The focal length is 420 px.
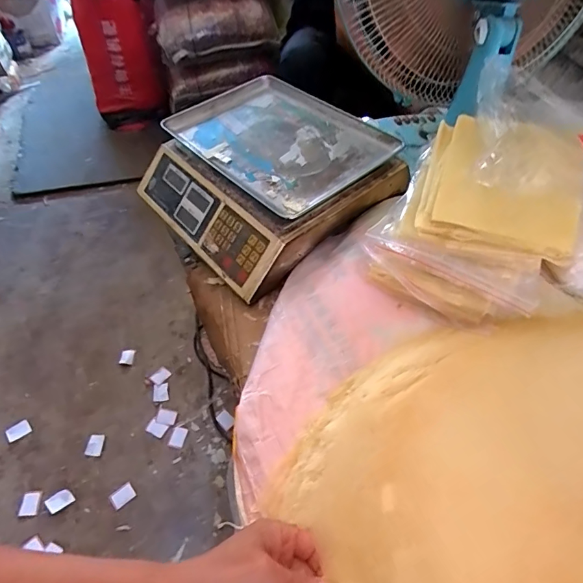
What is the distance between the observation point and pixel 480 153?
0.465 m

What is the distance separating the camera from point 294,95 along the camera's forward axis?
29.53 inches

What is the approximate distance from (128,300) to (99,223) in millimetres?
360

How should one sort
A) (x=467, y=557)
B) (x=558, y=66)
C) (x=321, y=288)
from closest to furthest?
(x=467, y=557), (x=321, y=288), (x=558, y=66)

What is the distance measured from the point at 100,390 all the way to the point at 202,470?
31.7 centimetres

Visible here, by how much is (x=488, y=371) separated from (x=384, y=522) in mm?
188

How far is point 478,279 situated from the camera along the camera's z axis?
0.482m

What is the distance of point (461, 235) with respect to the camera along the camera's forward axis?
45.7cm

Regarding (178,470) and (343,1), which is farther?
(178,470)

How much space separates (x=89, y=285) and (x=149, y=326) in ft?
0.748

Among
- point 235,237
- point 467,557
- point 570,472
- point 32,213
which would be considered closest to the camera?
point 467,557

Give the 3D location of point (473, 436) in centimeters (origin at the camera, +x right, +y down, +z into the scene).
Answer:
(16.5, 13.1, 37.7)

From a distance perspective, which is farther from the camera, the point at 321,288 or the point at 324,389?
the point at 321,288

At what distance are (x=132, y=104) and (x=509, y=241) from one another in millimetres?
1664

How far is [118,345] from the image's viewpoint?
106.2 cm

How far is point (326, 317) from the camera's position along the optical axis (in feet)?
1.659

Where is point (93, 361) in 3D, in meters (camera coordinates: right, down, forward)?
(-0.493, 0.175, 1.037)

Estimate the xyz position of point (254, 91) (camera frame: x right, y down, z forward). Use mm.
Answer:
(-66, -361, 752)

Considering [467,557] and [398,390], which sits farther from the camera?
[398,390]

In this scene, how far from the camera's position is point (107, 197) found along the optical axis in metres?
1.439

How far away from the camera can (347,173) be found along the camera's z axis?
59.8cm

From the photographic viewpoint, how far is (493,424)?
1.264 feet

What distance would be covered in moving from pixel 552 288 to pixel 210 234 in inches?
18.86
